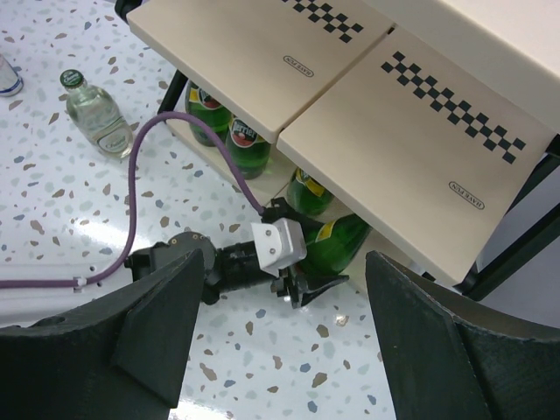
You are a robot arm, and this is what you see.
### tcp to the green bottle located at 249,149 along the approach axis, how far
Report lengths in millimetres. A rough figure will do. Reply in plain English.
About 291 millimeters, forward only.

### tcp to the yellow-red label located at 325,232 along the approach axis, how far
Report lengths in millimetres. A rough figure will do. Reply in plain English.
About 177 millimeters, forward only.

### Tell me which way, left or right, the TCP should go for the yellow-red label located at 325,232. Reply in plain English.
I'm going with right.

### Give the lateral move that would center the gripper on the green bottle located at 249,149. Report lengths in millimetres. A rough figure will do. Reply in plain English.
I'd say 50 millimeters to the left.

